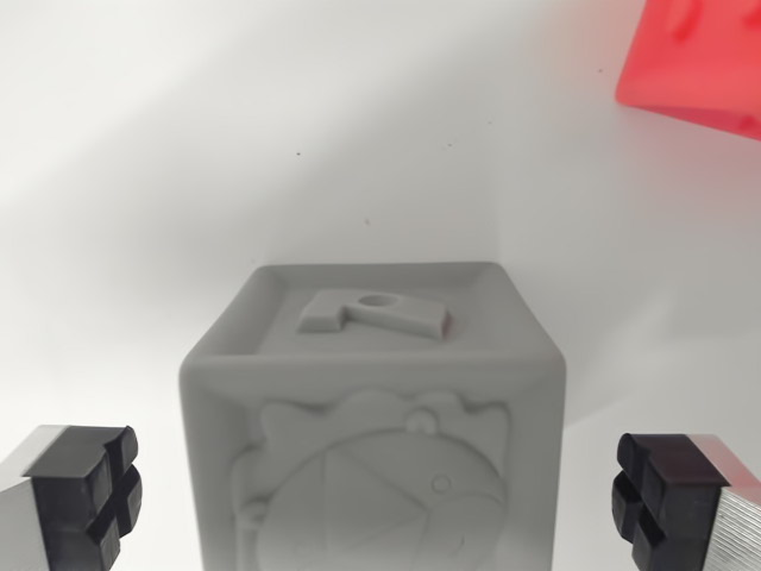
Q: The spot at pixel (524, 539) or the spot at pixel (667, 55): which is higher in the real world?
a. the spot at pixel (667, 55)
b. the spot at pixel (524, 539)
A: b
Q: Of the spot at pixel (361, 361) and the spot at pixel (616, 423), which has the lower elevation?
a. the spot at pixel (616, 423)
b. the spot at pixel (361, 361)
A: a
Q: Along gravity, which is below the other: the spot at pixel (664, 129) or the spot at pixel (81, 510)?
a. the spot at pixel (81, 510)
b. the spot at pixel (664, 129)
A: b
